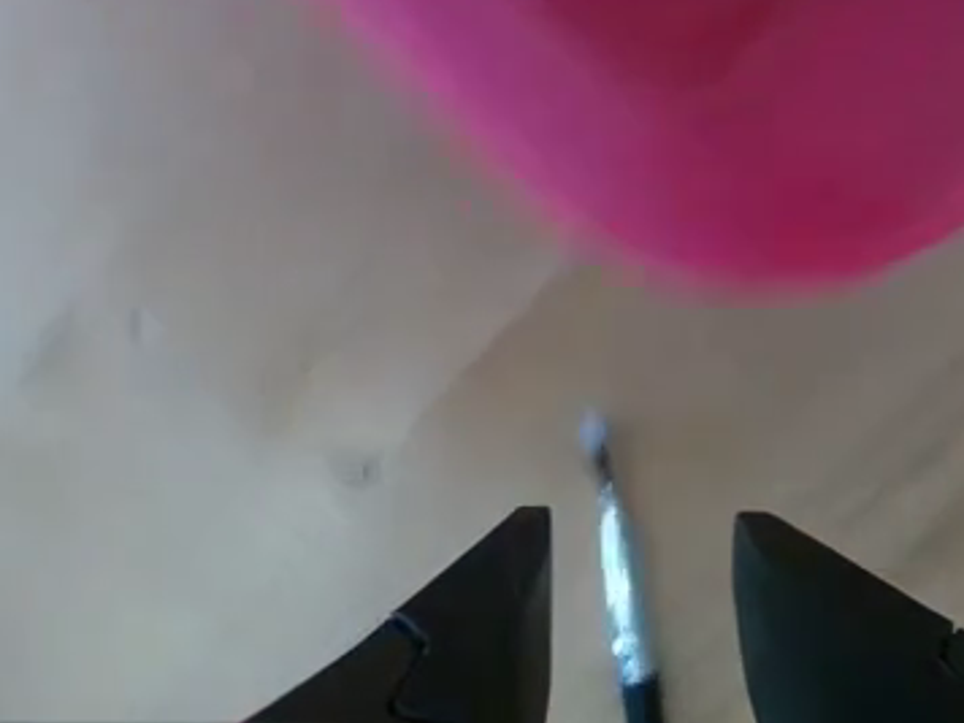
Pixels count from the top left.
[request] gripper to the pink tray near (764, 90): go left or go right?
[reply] right
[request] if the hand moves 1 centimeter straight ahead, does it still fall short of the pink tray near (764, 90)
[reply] yes
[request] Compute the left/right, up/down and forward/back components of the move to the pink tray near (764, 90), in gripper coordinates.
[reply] 0.016 m right, then 0.056 m up, then 0.023 m forward
